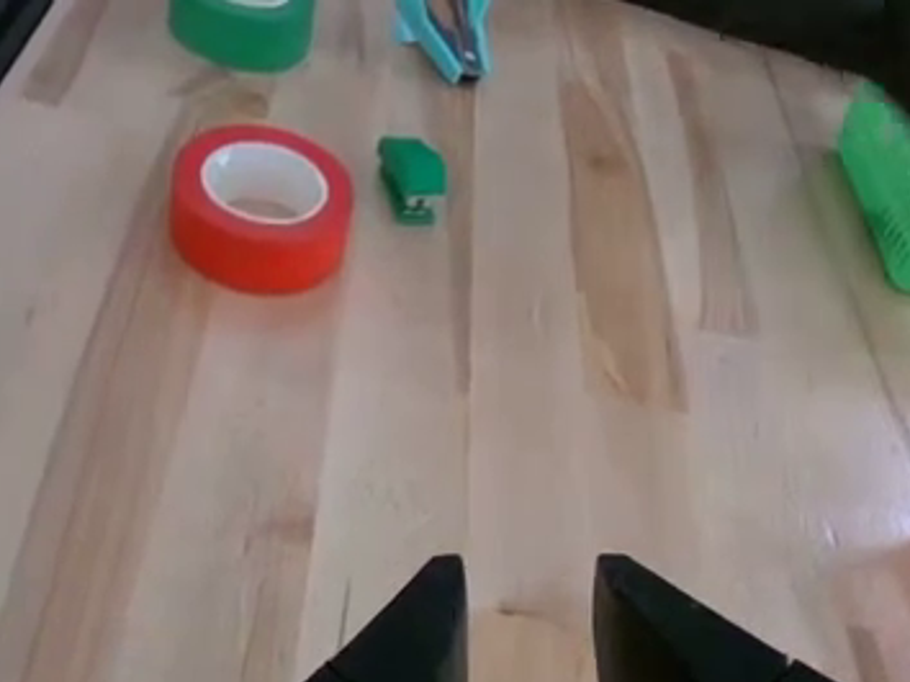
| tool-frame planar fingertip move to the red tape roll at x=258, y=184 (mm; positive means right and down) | -83, -44 |
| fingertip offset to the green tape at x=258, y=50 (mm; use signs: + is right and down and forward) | -99, -95, 298 |
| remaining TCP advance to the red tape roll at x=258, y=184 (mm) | 210 |
